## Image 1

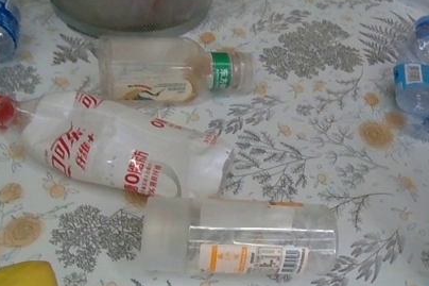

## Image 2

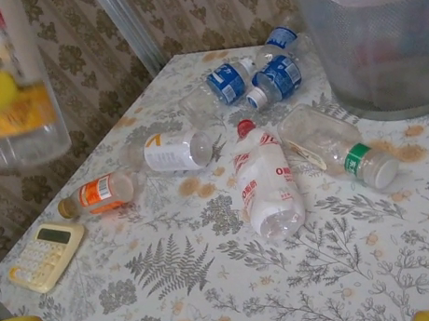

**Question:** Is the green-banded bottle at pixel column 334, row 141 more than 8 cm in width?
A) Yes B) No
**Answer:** B)

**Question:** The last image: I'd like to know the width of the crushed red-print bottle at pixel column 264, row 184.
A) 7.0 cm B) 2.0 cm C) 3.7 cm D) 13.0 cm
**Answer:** A)

